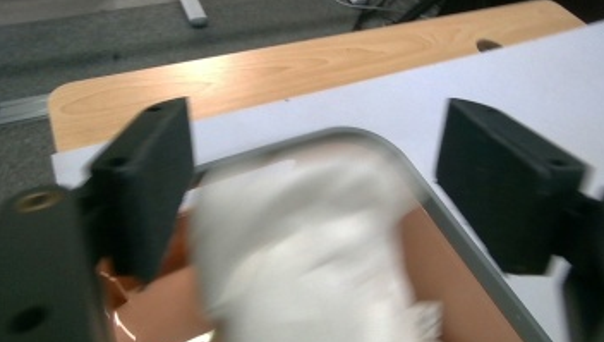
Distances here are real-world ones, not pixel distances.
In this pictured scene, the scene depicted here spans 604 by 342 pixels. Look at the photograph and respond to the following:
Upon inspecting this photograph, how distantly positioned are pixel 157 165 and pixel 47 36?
1463 millimetres

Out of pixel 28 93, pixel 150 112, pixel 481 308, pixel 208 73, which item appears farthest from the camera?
pixel 28 93

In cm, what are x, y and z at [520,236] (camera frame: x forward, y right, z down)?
(8.1, 4.7, 1.4)

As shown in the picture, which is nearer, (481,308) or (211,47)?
(481,308)

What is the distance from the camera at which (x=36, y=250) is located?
0.195 ft

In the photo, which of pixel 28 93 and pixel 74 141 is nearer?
pixel 74 141

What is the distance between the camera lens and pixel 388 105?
381 millimetres

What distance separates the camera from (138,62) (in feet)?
4.01

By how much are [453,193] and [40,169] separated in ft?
3.65

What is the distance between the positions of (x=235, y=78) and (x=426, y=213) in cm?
25.5

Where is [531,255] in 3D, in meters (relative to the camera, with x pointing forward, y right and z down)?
(0.082, 0.050, 0.018)

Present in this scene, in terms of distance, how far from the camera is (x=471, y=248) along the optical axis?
0.646ft

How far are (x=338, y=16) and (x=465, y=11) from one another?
51.9cm

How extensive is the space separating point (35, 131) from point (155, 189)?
3.846 ft

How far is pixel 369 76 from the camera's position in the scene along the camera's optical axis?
43.5 cm

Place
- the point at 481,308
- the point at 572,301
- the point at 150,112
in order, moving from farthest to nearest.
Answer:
1. the point at 481,308
2. the point at 150,112
3. the point at 572,301

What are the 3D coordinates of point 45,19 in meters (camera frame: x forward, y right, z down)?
(1.247, -0.896, -0.527)

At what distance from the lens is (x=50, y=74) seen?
1122 mm

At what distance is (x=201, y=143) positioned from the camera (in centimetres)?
30.7

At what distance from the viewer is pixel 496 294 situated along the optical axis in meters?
0.19

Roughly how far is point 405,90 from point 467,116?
1.052ft

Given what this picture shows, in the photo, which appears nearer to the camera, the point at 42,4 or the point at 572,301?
the point at 572,301

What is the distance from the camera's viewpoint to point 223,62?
0.40 metres
